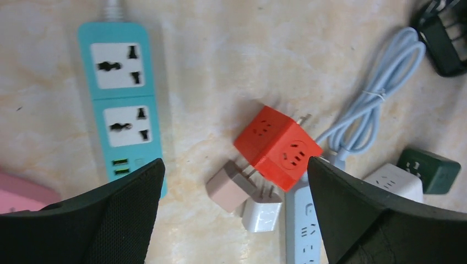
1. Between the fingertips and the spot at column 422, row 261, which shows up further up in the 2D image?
In the 2D image, the fingertips appear further up.
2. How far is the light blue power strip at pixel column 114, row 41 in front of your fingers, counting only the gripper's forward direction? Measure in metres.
0.084 m more.
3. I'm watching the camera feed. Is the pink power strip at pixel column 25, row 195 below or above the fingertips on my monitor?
The pink power strip at pixel column 25, row 195 appears below the fingertips in the picture.
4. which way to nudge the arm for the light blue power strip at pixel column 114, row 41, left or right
Pretty sure it's left.
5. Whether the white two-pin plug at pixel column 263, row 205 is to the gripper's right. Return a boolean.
true
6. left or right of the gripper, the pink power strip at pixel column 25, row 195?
Going by the photo, left.
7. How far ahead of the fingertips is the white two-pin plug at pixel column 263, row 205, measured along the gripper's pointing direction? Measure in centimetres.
Approx. 3.5 cm.
